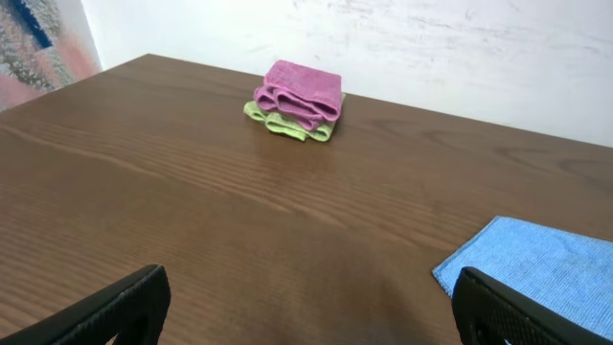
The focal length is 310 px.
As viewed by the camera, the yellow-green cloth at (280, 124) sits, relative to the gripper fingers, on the left.
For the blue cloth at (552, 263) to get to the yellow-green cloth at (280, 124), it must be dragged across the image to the left.
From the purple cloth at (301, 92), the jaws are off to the right as seen in the photo.
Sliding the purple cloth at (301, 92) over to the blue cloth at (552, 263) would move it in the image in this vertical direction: down.
